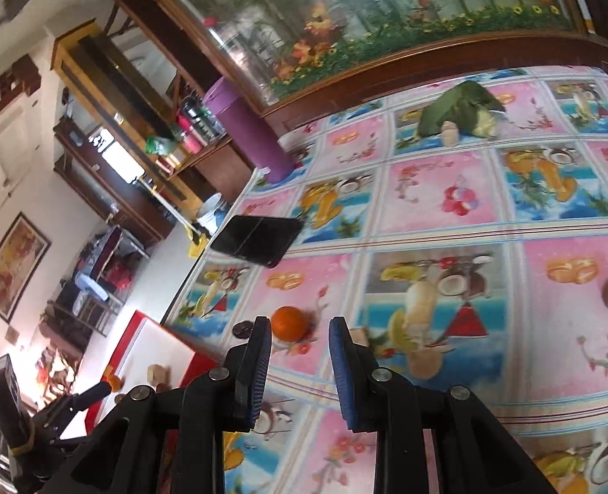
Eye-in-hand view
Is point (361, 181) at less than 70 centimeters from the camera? Yep
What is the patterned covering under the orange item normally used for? Covering and protecting a table
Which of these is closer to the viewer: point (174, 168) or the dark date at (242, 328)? The dark date at (242, 328)
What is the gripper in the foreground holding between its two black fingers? Nothing
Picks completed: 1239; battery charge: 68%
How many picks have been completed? 1239 picks have been completed.
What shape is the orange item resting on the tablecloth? Round, like a ball
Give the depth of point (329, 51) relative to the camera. 99.5 centimeters
